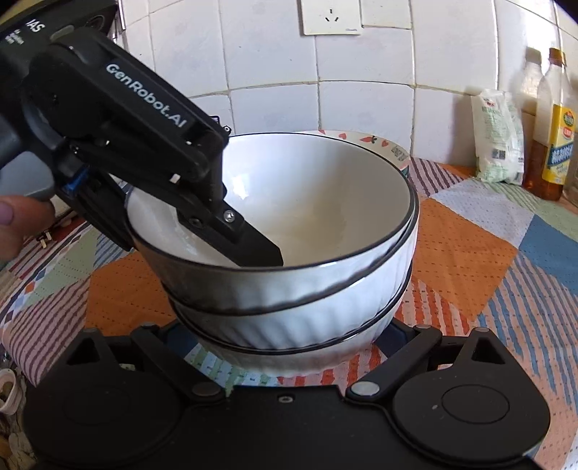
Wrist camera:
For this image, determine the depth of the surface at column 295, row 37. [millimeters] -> 316 mm.
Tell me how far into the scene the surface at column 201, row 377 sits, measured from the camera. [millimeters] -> 61 mm.
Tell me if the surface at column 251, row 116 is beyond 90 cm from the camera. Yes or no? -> No.
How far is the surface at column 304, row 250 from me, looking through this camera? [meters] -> 0.148 m.
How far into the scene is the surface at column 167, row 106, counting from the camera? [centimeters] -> 6.7 cm.
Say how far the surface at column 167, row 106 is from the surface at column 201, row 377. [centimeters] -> 7.7 cm.
